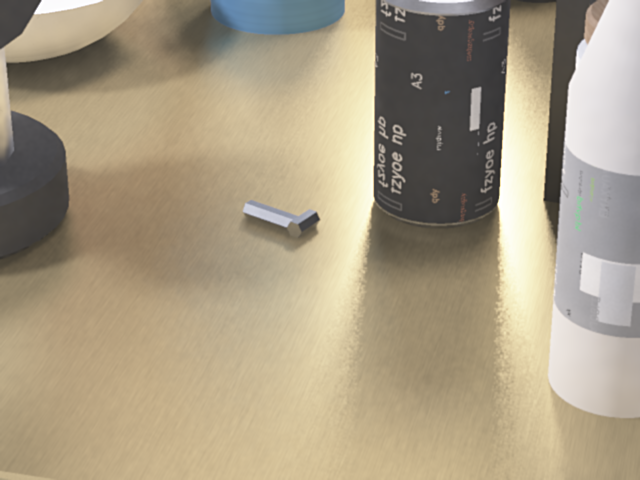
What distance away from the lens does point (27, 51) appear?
105.2cm

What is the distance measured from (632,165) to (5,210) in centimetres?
32.0

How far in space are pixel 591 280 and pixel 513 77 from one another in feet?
1.170

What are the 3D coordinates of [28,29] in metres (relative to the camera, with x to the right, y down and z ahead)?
(-0.169, -0.122, 1.030)

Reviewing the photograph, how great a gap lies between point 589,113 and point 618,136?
0.015 m

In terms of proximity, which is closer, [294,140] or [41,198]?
[41,198]

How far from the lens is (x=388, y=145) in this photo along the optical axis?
2.917 ft

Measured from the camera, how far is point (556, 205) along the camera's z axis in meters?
0.924

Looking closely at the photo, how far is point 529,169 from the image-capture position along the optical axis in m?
0.960

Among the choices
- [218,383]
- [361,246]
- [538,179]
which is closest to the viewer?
[218,383]

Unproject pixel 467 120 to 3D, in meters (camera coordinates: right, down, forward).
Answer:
(0.072, -0.058, 0.871)

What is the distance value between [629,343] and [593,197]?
6.7cm

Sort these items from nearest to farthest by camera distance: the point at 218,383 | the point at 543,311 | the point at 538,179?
the point at 218,383 < the point at 543,311 < the point at 538,179

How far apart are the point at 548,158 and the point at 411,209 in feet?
0.259

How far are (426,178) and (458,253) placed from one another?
0.041 meters

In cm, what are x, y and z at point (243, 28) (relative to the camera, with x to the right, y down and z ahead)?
(-4.9, -13.4, 113.1)

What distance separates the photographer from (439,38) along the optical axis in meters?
0.847

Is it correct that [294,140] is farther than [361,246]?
Yes

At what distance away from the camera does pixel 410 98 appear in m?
0.867

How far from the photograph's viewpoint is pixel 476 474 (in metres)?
0.720

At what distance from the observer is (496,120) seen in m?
0.884

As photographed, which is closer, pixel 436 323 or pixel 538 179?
pixel 436 323

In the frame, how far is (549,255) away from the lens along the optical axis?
2.879 feet
